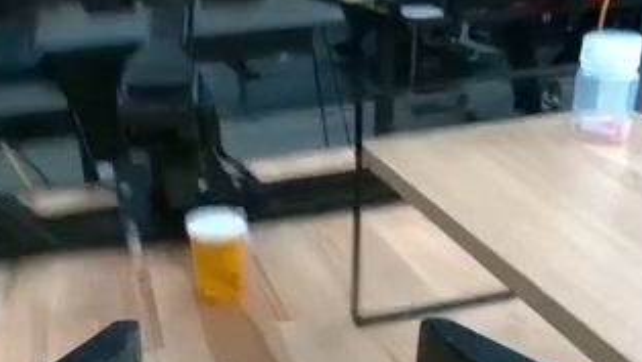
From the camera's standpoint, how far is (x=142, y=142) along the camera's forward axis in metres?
0.625

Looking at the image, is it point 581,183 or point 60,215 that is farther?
point 60,215

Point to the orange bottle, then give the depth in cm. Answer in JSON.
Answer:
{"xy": [215, 252], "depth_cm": 51.1}

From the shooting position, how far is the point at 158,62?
591 millimetres

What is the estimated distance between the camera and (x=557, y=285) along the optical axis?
27.8 cm

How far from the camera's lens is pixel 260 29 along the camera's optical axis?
1005 mm

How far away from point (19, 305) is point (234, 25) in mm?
606

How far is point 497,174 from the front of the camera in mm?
389

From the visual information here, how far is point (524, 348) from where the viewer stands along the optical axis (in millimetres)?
478

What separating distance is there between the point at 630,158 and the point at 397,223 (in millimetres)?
279

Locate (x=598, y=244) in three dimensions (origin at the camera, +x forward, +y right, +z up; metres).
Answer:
(0.310, 0.121, -0.029)

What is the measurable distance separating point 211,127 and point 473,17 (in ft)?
6.009

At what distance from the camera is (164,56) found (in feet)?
1.939

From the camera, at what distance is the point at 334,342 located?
48.1cm

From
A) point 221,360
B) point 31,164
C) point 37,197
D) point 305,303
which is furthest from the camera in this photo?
point 31,164

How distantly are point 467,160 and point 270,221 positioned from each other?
0.297 metres

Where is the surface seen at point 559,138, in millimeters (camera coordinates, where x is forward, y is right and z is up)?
(440, 146, 26)

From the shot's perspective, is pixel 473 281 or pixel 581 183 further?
pixel 473 281
